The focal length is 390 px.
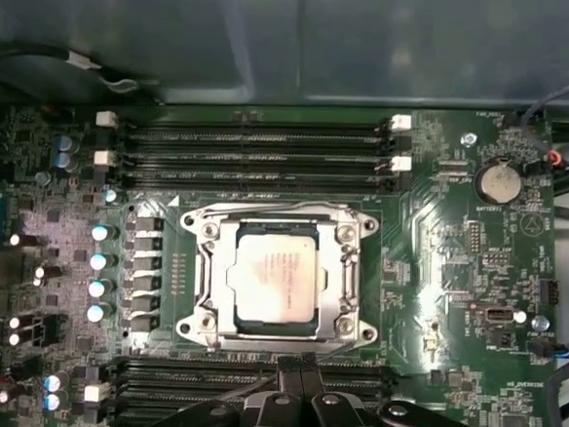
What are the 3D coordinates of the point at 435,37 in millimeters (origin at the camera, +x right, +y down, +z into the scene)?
(56, -65, 144)

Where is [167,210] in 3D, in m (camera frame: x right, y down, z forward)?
(-0.062, -0.002, 0.203)

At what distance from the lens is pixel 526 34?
142 mm

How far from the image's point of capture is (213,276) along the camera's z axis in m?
0.195

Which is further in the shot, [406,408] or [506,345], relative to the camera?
[506,345]

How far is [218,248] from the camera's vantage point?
0.197 m

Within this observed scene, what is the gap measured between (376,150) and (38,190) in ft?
0.596

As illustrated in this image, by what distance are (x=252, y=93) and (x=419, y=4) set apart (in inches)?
3.69

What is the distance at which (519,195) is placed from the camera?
0.203 meters

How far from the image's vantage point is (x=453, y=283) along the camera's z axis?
199 millimetres

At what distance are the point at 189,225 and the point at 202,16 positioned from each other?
10.4 cm

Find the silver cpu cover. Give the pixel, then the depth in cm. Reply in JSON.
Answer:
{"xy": [341, 277], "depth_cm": 19.3}

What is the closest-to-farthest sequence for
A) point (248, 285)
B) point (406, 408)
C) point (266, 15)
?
1. point (406, 408)
2. point (266, 15)
3. point (248, 285)

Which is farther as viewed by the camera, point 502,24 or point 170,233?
point 170,233

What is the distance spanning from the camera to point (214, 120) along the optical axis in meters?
0.207

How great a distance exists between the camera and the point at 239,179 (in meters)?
0.202

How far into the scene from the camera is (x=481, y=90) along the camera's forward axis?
19.0 cm
